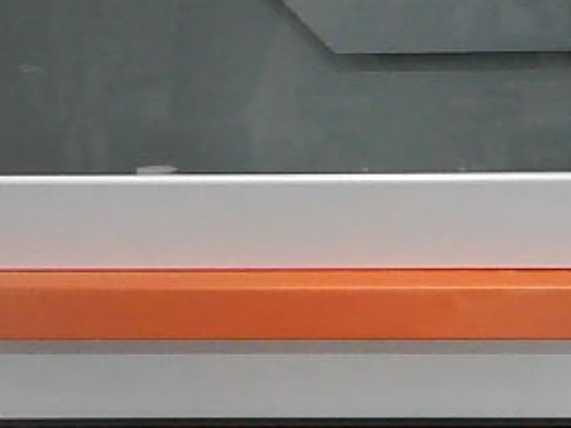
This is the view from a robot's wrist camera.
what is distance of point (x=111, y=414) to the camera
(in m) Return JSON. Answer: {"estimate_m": 0.432}
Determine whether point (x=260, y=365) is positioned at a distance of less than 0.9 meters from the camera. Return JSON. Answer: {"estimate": true}
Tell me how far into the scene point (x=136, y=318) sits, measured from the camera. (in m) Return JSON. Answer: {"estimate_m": 0.402}
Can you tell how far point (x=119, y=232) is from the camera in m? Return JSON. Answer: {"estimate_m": 0.418}
